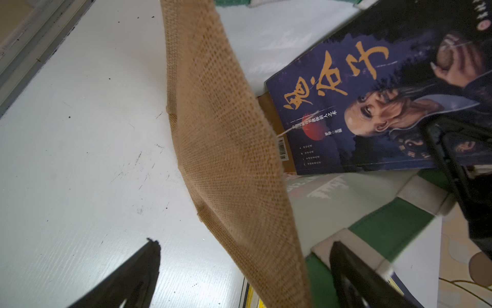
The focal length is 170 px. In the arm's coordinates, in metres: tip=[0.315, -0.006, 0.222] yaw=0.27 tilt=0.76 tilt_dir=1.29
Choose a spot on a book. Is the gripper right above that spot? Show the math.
Book: at (400, 68)
Going straight down, the gripper lands at: (188, 206)
Error right in the image ≈ 0.128 m
Error up in the image ≈ 0.121 m
Image right, in the arm's axes = (cos(yaw), sin(yaw)) = (cos(0.27), sin(0.27)) = (0.964, 0.267)
Image up, in the arm's axes = (-sin(yaw), cos(yaw)) = (-0.267, 0.964)
Move = error right × image right + error up × image up = 0.128 × (0.964, 0.267) + 0.121 × (-0.267, 0.964) = (0.091, 0.151) m
Goal = tip + move = (0.315, -0.006) + (0.091, 0.151) = (0.406, 0.145) m
Distance to move = √(0.091² + 0.151²) = 0.176 m
Lined up (within 0.02 m)? 0.176 ≥ 0.02, so no
